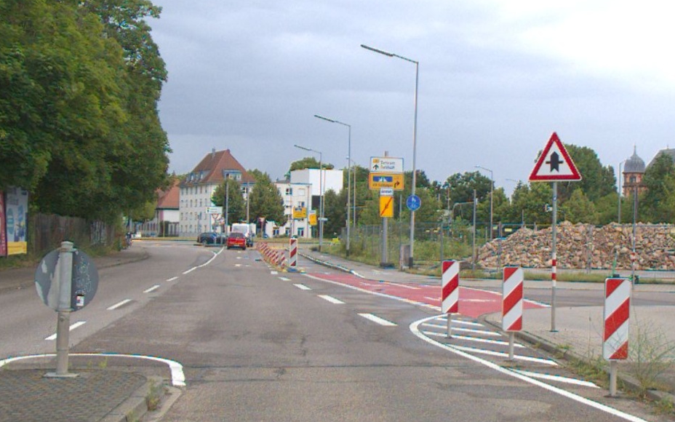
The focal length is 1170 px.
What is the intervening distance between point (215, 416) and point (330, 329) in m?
8.90

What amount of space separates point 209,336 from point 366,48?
106 feet

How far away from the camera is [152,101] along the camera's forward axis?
6245 cm

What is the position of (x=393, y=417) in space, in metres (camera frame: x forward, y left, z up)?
(9.78, -0.47, -1.64)

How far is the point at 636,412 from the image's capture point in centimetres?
1016

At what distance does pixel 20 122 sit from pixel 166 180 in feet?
122

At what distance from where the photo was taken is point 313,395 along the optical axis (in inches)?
442

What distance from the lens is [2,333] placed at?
17519 mm

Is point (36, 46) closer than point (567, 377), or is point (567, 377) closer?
point (567, 377)

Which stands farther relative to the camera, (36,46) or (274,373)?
(36,46)

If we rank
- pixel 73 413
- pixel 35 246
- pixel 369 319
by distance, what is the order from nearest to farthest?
pixel 73 413
pixel 369 319
pixel 35 246

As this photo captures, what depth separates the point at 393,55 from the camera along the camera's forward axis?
48326 mm

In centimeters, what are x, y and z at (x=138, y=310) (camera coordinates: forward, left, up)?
(2190, 368, -176)

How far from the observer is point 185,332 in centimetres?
1770

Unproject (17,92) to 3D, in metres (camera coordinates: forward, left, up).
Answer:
(30.52, 8.23, 2.89)

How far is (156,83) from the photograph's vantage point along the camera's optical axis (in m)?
63.7

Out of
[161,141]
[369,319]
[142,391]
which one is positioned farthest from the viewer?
[161,141]

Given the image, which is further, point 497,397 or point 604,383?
point 604,383

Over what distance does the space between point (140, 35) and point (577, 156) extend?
4685 centimetres

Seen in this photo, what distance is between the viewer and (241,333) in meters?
17.9

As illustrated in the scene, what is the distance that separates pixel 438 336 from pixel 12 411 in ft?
31.1

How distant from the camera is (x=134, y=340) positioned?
53.3 ft

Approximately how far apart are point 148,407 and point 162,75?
56707mm
